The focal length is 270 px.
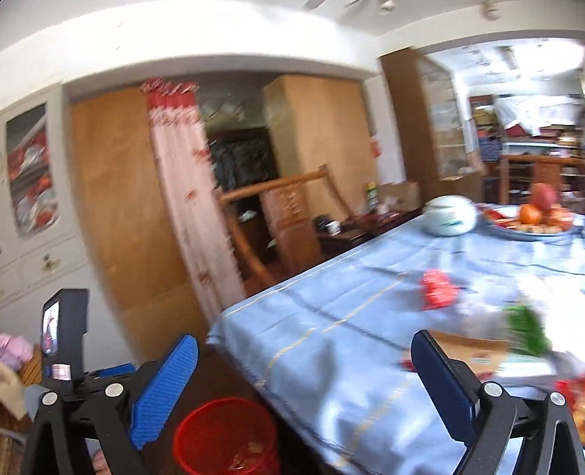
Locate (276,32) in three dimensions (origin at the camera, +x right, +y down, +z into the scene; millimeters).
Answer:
(-141, -1566, 1582)

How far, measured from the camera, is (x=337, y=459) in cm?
16.8

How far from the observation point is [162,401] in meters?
0.07

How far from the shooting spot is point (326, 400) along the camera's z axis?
0.22 metres

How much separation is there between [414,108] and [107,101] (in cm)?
256.6

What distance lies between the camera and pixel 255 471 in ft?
1.01

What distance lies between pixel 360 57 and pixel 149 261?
2.56 meters

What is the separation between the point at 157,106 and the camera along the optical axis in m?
1.44

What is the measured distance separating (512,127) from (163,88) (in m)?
5.42

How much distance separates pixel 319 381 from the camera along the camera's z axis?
9.67 inches

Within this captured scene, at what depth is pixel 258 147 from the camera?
4.19 metres

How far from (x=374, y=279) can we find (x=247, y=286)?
8.203 ft

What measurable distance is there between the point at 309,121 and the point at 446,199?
182.9 cm

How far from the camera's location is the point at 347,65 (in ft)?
6.67

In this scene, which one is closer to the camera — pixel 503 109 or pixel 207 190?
pixel 207 190

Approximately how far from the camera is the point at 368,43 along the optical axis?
7.166ft

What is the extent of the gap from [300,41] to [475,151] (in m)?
3.45

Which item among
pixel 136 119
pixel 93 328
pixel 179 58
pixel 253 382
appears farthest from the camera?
pixel 136 119

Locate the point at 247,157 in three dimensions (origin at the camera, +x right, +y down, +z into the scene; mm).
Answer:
(-723, -1291, 4119)

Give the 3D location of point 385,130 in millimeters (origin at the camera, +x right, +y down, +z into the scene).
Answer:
(964, -1152, 2552)

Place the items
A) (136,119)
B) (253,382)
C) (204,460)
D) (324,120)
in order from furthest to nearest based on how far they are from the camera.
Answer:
(324,120) > (136,119) > (204,460) > (253,382)

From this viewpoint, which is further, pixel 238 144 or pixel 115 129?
pixel 238 144
